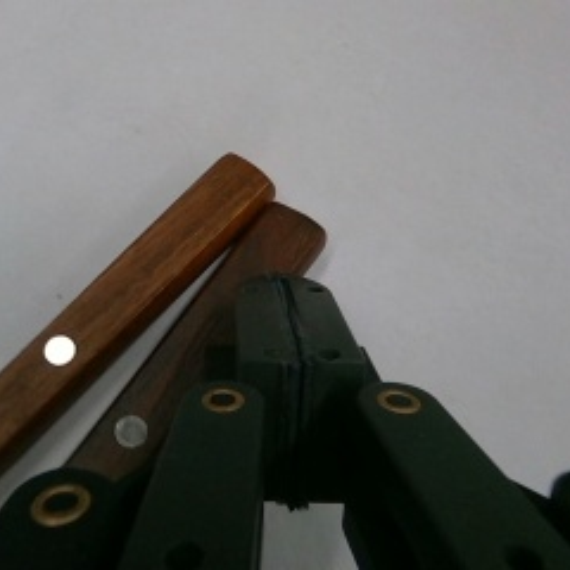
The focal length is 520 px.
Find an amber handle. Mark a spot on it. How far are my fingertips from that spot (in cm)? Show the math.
Where the fingertips would meet: at (276, 319), depth ≈ 11.4 cm
Amber handle: at (39, 385), depth ≈ 9.8 cm
Ahead = object depth - fingertip depth = 9.8 - 11.4 = -1.6 cm
Right of the fingertips ≈ -4.7 cm
Down from the fingertips ≈ 1.2 cm
Straight-line distance = √(ahead² + right² + down²) = √((-1.6)² + (-4.7)² + 1.2²) = 5.1 cm
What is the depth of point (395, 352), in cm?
11.5
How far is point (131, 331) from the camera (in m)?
0.101
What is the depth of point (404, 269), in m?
0.125
